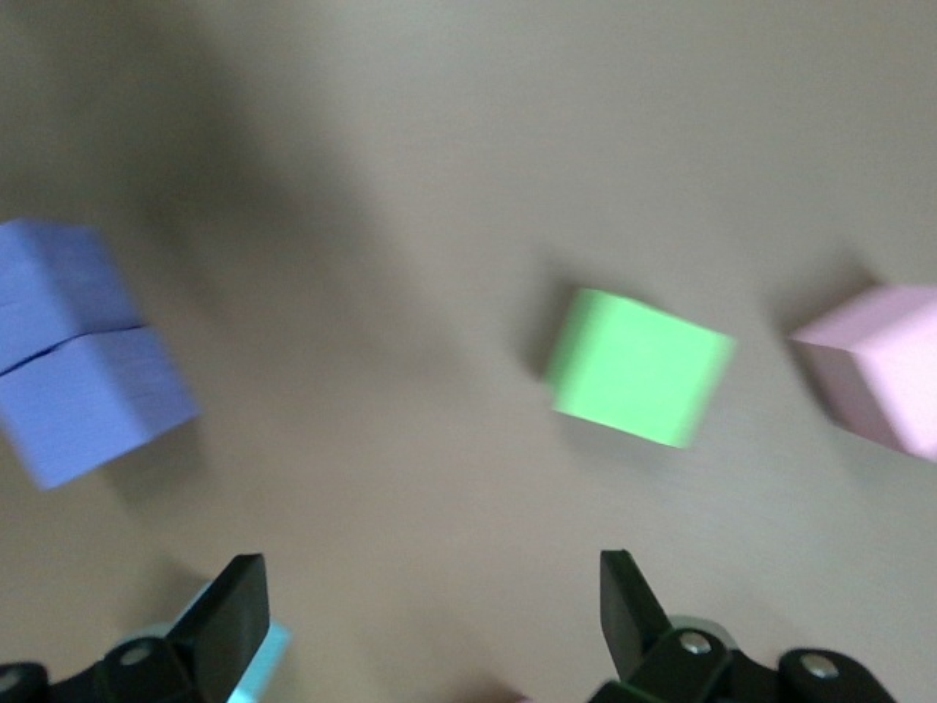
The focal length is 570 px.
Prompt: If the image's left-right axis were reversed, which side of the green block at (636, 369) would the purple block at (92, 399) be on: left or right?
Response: Right

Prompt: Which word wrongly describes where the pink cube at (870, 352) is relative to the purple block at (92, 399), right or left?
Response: Left

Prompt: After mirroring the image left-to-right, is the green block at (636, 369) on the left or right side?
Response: Left

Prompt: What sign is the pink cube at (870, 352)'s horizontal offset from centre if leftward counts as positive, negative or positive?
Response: Negative

